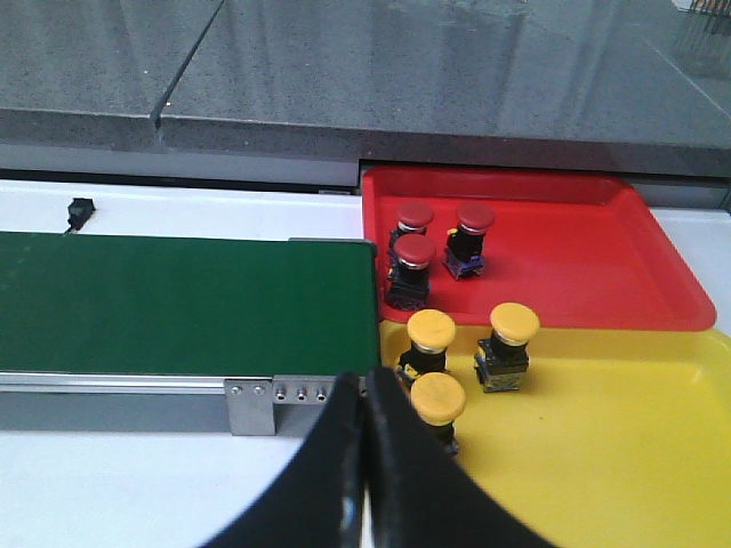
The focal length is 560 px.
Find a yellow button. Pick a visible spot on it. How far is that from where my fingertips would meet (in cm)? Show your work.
Where the fingertips would meet: pixel (376, 415), depth ≈ 11.7 cm
Yellow button: pixel (438, 394), depth ≈ 38.2 cm
Forward = object depth − fingertip depth = 38.2 − 11.7 = 26.5 cm
Right of the fingertips ≈ 4.9 cm
Down from the fingertips ≈ 5.9 cm
Distance = √(forward² + right² + down²) = √(26.5² + 4.9² + 5.9²) = 27.6 cm
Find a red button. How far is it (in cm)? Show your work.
Location: (415, 248)
Edges: (394, 249), (435, 249)
Apparent size = 435 − 394 = 41 px
True size ≈ 3.6 cm
Depth = focal length × true size ÷ apparent size = 560 × 3.6 ÷ 41 = 49.2 cm
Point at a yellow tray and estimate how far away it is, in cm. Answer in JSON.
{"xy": [608, 453], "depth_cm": 43.8}
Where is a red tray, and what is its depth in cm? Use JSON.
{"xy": [577, 250], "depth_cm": 62.2}
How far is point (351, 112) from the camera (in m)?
0.64
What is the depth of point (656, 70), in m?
0.80
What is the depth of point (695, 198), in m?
0.70
